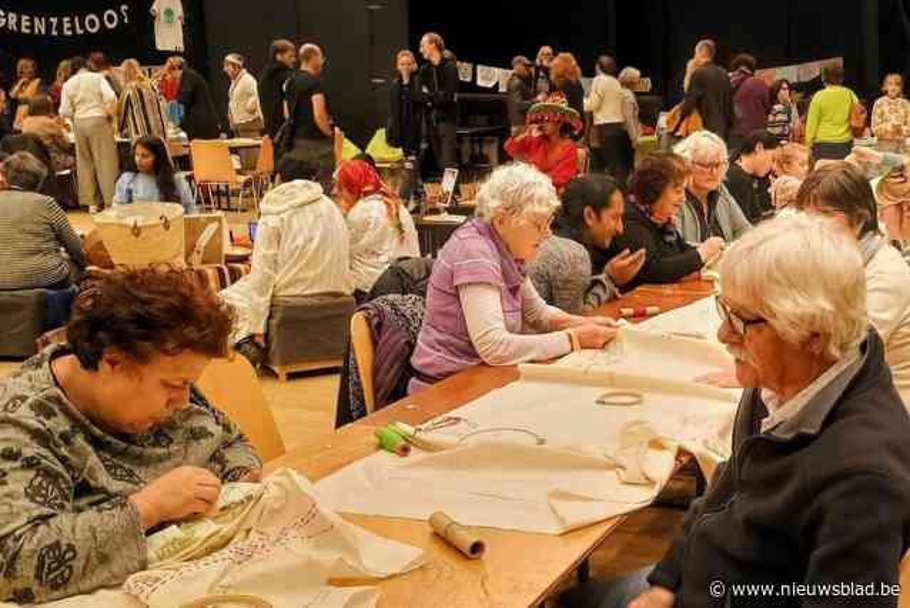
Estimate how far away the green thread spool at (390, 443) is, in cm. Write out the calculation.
Endpoints: (374, 433), (411, 448)
Real span ≈ 8.8 cm
Span in pixels = √((411 − 374)² + (448 − 433)²) = 40 px
Focal length ≈ 1180 px
Depth = focal length × real span / span in pixels = 1180 × 8.8 / 40 = 259.6 cm
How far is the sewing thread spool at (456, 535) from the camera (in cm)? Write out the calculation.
Endpoints: (429, 516), (482, 555)
Real span ≈ 11.7 cm
Span in pixels = √((482 − 429)² + (555 − 516)²) = 66 px
Depth = focal length × real span / span in pixels = 1180 × 11.7 / 66 = 209.2 cm
